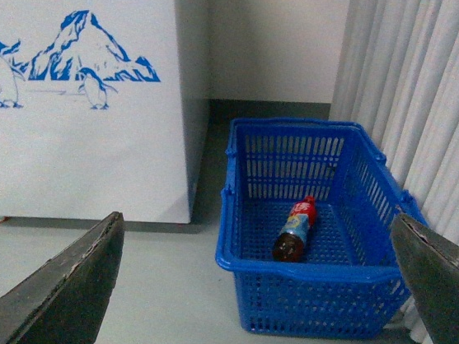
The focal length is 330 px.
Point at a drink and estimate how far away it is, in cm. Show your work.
Pixel: (294, 230)
Edge pixels: (284, 225), (307, 234)
Size in pixels = √((307 - 284)² + (234 - 225)²) = 25 px
Actual size ≈ 5.6 cm
Depth = focal length × actual size / size in pixels = 330 × 5.6 / 25 = 73.9 cm
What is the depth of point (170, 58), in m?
0.58
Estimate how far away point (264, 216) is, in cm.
85.8
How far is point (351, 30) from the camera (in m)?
0.93
